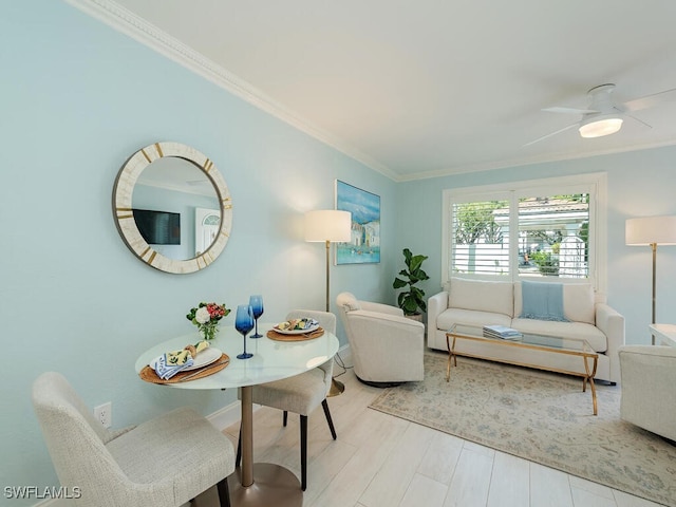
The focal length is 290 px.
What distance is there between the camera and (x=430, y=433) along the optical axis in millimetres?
1978

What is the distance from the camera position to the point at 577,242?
3547 mm

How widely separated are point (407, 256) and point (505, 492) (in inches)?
118

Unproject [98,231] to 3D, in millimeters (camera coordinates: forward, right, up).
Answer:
(1446, -1206, 109)

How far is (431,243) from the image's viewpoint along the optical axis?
4473 millimetres

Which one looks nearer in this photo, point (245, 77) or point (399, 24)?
point (399, 24)

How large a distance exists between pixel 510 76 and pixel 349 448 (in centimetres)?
277

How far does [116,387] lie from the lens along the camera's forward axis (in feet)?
4.95

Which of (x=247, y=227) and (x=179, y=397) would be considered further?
(x=247, y=227)

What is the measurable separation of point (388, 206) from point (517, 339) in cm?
254

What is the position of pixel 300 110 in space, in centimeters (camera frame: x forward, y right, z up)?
(255, -33, 127)

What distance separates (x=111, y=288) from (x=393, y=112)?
8.17 ft

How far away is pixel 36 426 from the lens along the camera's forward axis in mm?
1260

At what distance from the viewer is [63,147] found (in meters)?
1.34

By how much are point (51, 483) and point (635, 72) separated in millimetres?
4124

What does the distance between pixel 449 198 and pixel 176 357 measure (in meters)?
4.16

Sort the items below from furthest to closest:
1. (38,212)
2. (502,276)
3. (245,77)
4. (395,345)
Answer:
1. (502,276)
2. (395,345)
3. (245,77)
4. (38,212)

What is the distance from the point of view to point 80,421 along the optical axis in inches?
31.1

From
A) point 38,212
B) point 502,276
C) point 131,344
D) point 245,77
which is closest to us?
point 38,212

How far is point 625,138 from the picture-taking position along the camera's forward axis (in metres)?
3.13

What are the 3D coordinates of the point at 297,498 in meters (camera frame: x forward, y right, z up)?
(1.43, -0.20, -1.22)

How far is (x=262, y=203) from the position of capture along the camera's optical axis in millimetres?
2350

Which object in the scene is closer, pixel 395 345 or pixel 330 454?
pixel 330 454
